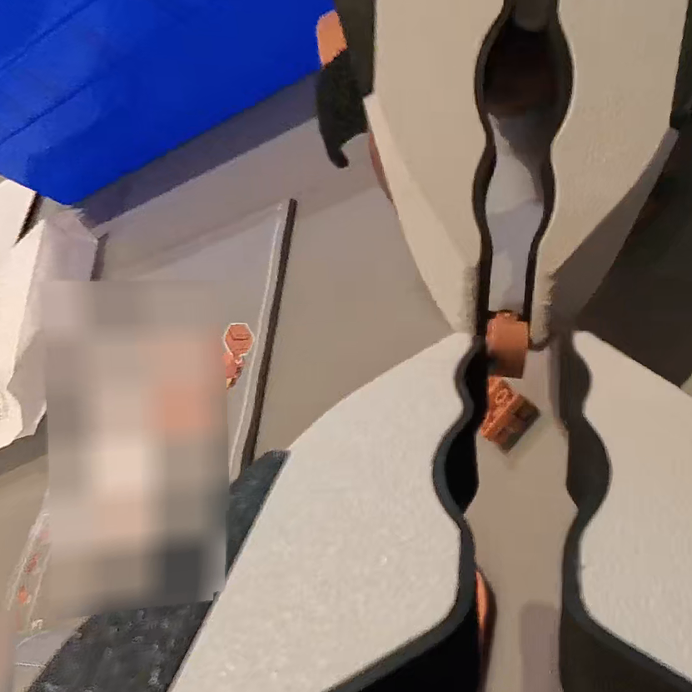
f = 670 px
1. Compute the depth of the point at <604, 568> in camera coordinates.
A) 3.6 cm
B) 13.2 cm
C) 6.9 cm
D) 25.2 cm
C) 6.9 cm
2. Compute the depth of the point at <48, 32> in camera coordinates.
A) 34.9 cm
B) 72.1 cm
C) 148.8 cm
A) 34.9 cm
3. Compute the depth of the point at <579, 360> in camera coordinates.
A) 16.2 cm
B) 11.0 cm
B) 11.0 cm
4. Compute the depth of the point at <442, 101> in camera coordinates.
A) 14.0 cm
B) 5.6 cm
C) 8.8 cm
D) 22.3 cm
A) 14.0 cm
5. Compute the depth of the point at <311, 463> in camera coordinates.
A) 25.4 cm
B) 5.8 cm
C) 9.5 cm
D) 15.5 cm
C) 9.5 cm
